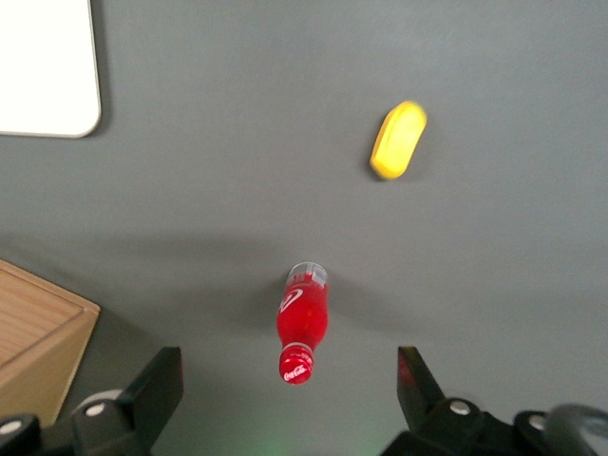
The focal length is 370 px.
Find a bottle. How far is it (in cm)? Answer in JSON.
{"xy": [302, 309], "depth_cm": 35.4}
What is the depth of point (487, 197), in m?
0.444
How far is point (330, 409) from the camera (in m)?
0.528
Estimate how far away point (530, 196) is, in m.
0.443
